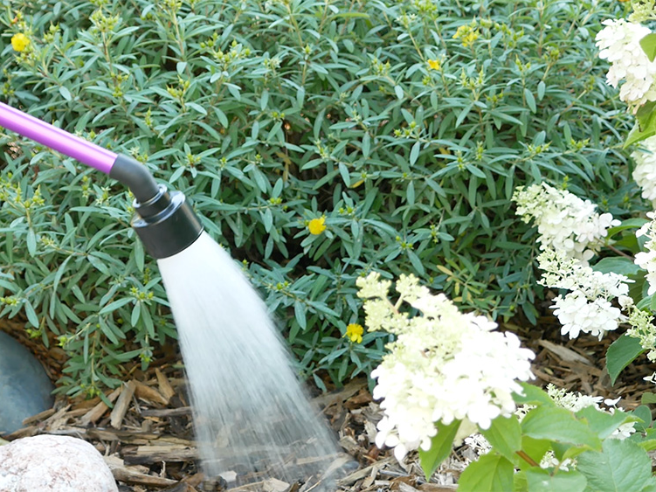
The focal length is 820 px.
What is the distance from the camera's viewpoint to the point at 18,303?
245 cm

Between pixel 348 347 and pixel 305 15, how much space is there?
42.4 inches

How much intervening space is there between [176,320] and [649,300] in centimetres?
117

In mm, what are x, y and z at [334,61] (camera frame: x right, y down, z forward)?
(23, -602, 2693)

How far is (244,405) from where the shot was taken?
2553 millimetres

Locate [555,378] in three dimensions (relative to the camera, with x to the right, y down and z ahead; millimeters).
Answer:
(747, 435, 2702)

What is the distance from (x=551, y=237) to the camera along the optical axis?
7.74 ft

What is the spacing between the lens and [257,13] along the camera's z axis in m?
2.69

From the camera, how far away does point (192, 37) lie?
2818mm

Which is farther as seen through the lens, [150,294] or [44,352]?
[44,352]

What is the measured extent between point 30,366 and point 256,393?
85cm

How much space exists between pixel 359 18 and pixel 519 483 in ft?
6.46

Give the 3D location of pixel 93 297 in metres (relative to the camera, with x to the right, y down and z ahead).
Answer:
(-0.76, 0.17, 2.69)

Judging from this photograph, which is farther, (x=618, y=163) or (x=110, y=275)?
(x=618, y=163)

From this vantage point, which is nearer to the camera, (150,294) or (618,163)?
(150,294)

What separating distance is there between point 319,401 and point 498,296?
2.19 feet

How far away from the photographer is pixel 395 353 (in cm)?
106

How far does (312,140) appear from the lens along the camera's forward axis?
8.55 ft

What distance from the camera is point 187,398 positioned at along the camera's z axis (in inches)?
108

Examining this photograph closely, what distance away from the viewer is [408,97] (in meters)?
2.63

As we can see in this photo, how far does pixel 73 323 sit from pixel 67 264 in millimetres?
439
